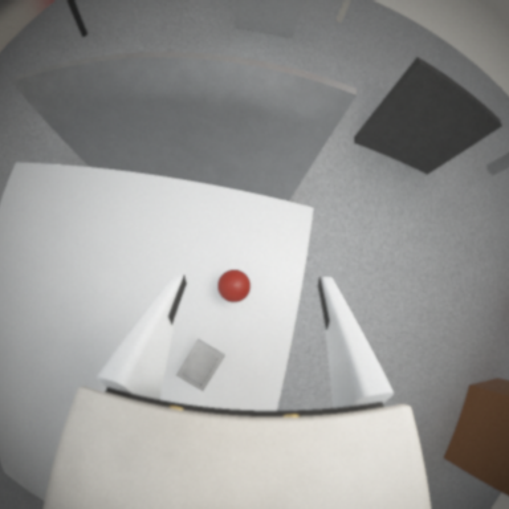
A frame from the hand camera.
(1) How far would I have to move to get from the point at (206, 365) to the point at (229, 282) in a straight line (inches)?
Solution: 6.5in.
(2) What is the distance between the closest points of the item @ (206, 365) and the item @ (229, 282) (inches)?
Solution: 3.5in.
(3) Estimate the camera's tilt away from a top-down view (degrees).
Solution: 10°.
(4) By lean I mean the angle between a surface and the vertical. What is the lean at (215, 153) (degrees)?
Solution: 0°.
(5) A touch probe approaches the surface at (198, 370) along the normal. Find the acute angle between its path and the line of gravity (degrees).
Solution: 1°.
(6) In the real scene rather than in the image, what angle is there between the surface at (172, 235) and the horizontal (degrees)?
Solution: 0°.
